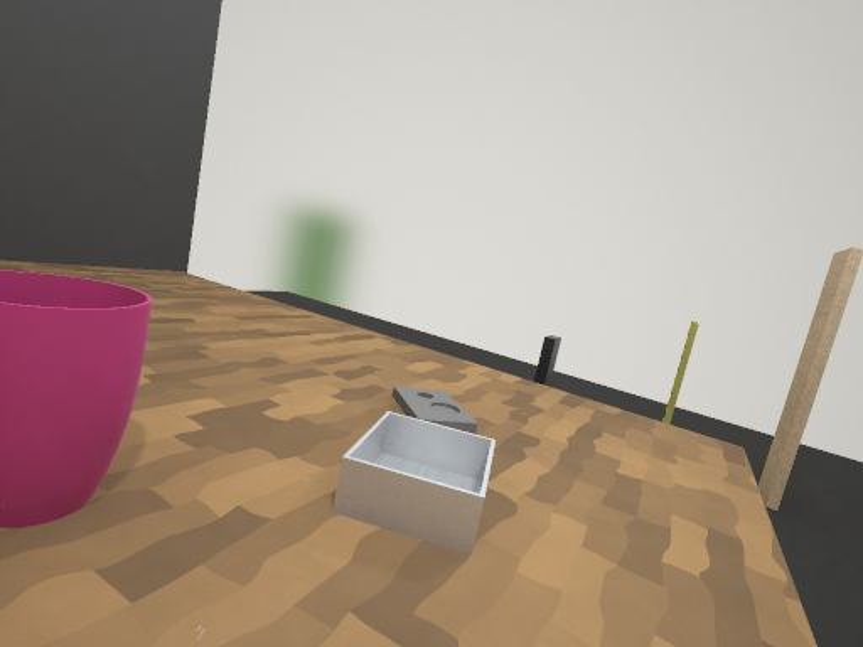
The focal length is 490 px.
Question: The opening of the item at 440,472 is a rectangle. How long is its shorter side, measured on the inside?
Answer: 6.8 cm

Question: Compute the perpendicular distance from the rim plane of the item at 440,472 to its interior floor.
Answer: 2.8 cm

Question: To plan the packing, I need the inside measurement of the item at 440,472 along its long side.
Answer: 7.7 cm

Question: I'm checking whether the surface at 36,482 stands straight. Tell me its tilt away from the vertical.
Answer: 15 degrees

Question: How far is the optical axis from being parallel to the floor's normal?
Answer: 82 degrees

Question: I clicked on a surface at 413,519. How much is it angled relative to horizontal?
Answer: 90 degrees

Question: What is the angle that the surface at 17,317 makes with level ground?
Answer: 90 degrees

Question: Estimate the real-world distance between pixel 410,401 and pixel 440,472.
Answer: 11.3 cm

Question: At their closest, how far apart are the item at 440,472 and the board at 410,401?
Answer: 6.0 cm

